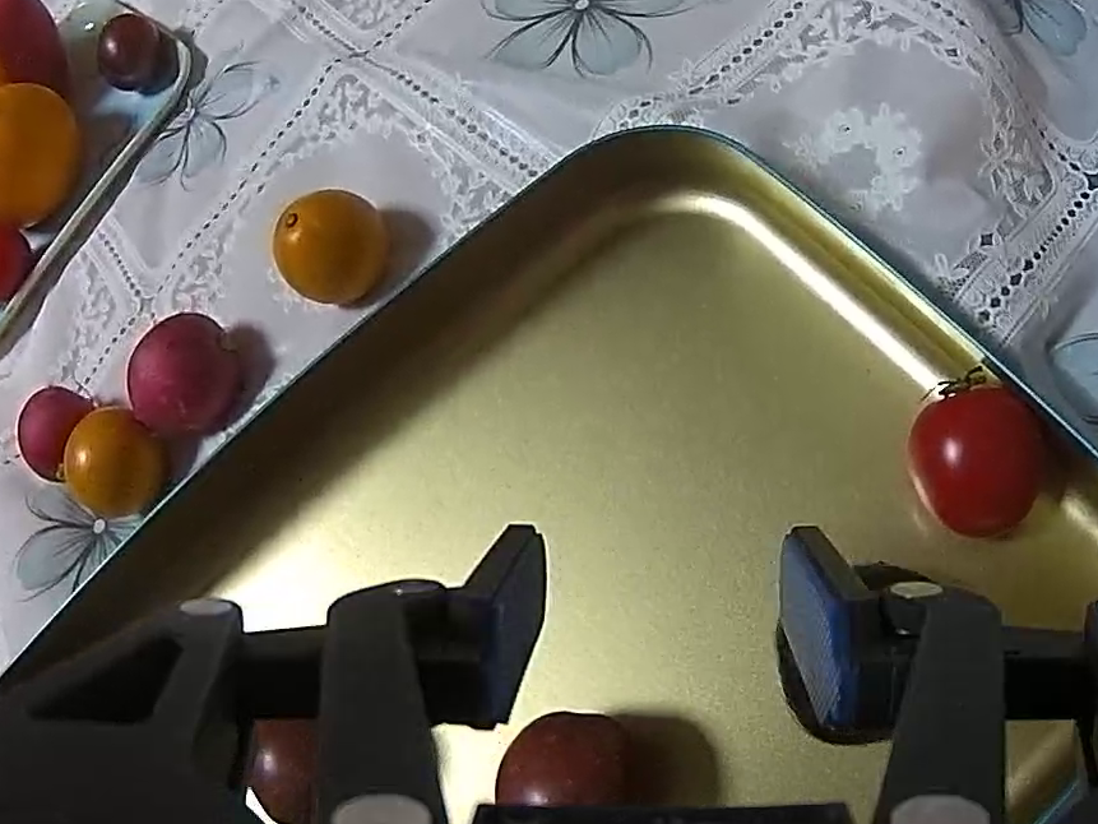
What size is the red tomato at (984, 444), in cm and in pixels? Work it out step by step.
Real span ~ 3.5 cm
Edge pixels: (933, 516), (1019, 397)
Span in the image = sqrt((1019 - 933)**2 + (516 - 397)**2) = 147 px
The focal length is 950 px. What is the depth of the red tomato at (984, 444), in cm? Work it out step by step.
Distance from the camera = focal length * real span / span in the image = 950 * 3.5 / 147 = 22.6 cm
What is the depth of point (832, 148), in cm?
28.3
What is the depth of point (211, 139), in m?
0.366
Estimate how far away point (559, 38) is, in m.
0.329
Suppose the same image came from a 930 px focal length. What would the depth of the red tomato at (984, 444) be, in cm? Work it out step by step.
Distance from the camera = focal length * real span / span in the image = 930 * 3.5 / 147 = 22.1 cm
